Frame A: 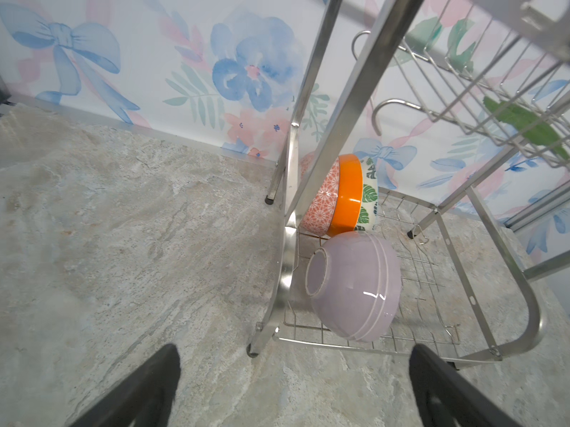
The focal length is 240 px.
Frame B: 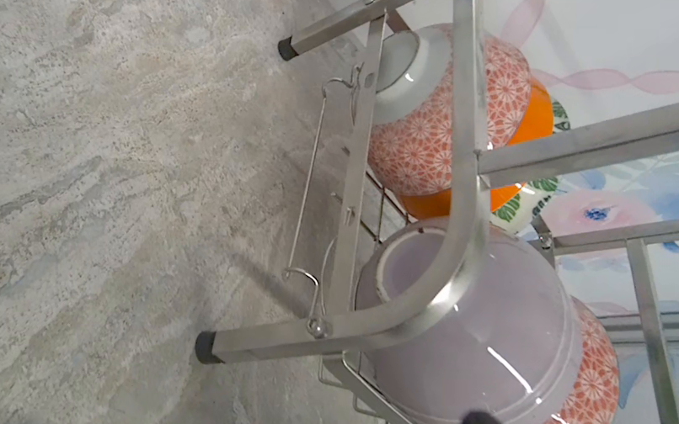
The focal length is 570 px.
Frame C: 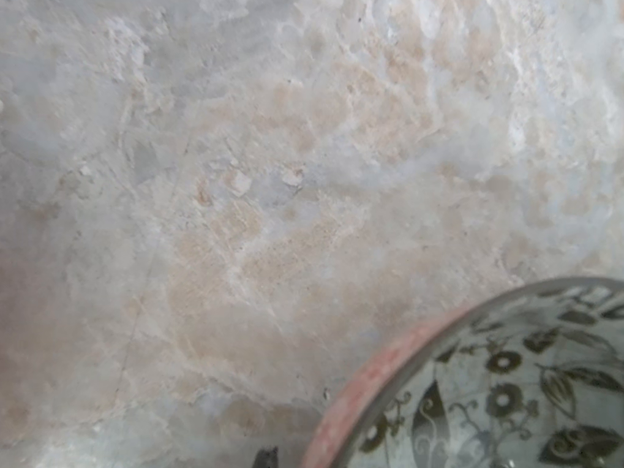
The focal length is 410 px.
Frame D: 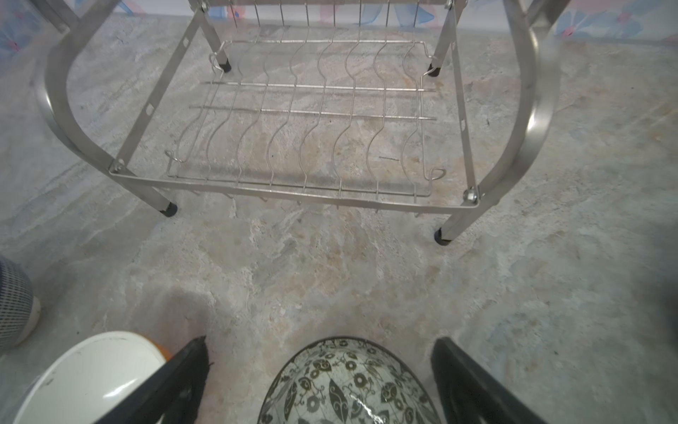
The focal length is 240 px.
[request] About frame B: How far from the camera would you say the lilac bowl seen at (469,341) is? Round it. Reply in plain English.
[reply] It's about 31 cm away.
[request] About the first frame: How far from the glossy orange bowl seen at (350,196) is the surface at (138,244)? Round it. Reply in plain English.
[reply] I get 28 cm.
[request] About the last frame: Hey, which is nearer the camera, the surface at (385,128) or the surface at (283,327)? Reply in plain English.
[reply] The surface at (283,327) is closest.
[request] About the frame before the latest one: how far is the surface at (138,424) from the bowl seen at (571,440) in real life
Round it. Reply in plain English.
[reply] Best guess: 12 cm.
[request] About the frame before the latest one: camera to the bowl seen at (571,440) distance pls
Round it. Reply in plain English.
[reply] That's 12 cm.
